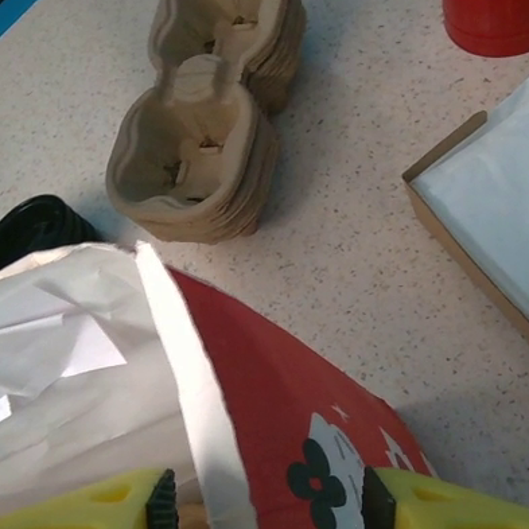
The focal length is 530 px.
Name the object, the red cup or the paper bag near (218,389), that is farther from the gripper's fingertips. Answer in JSON. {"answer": "red cup"}
Hey, can you tell me whether the brown pulp cup carrier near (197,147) is to the left of the gripper? Answer in JSON. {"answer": true}
If the robot picked up the paper bag near (218,389) and carried it to the brown pulp cup carrier, would that object end up farther from the camera or closer to it than where it started? Answer in JSON. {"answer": "farther"}
relative to the brown pulp cup carrier, is the paper bag near (218,389) down or up in the photo
Answer in JSON. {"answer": "down"}
